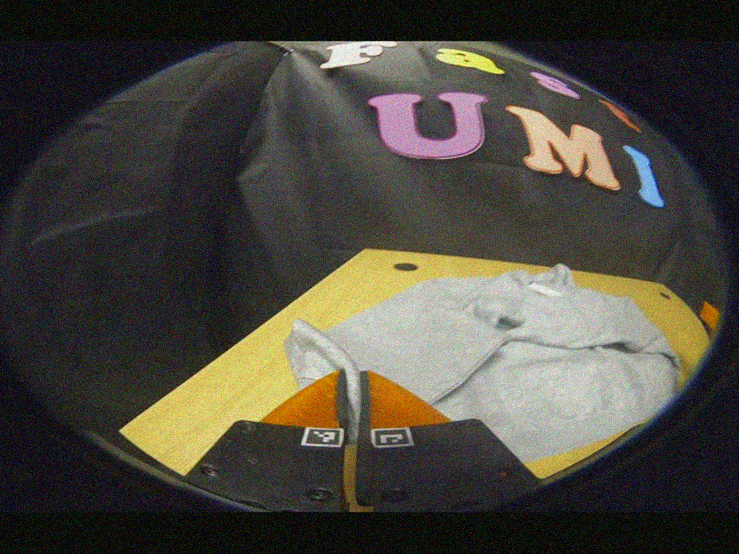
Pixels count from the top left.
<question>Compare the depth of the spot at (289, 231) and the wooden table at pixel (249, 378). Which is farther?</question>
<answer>The spot at (289, 231).</answer>
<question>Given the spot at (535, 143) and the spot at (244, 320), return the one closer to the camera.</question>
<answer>The spot at (535, 143).</answer>
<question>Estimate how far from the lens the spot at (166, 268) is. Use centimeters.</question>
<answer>38.9 centimetres.</answer>
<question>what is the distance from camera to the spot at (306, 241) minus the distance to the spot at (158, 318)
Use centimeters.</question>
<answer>32.5 centimetres.</answer>
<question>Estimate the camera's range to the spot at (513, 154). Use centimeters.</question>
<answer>47.4 centimetres.</answer>
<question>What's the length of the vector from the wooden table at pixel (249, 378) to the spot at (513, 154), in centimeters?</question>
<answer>73.4 centimetres.</answer>
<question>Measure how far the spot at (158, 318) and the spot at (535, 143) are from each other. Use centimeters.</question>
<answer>100.9 centimetres.</answer>
